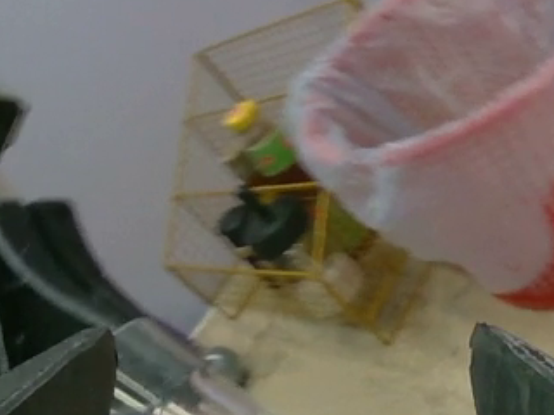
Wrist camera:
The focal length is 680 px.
How far apart are the surface at (307, 391) and the surface at (236, 40) in real space, point to point? Answer: My estimate is 14.9 inches.
Work out how far the surface at (258, 268) is from the camera's viewpoint. Answer: Around 26.5 inches.
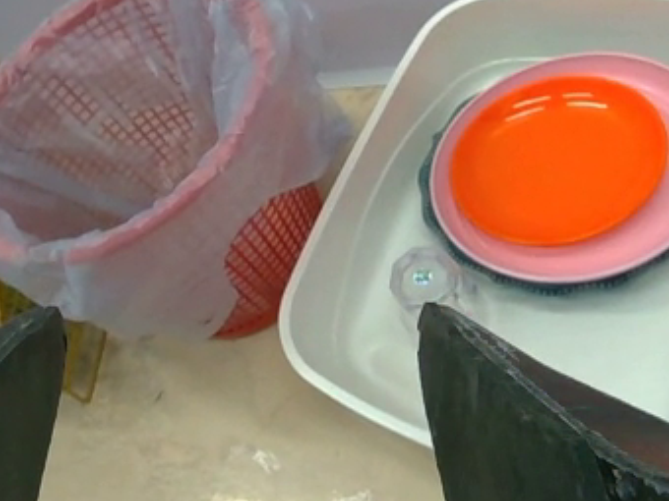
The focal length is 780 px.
How far apart are the surface at (2, 262) and the surface at (648, 334) in real space, point to point? Answer: My estimate is 16.7 inches.
Work out how far the surface at (2, 262) is from the camera's viewpoint. Answer: Around 18.7 inches.
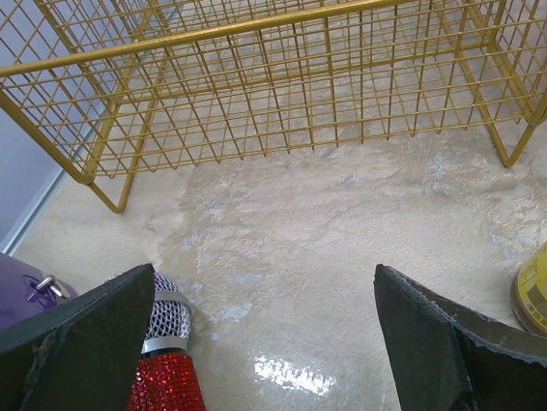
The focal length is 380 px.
How far apart are the surface at (269, 250) and the surface at (525, 267) in real space, point to point? Answer: My estimate is 5.1 inches.
Work out how far the surface at (269, 250) is from the camera's viewpoint. Answer: Around 8.8 inches.
